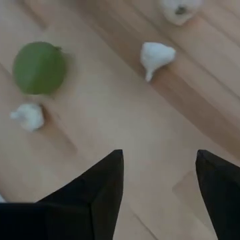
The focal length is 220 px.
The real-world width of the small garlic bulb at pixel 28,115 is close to 3.3cm.
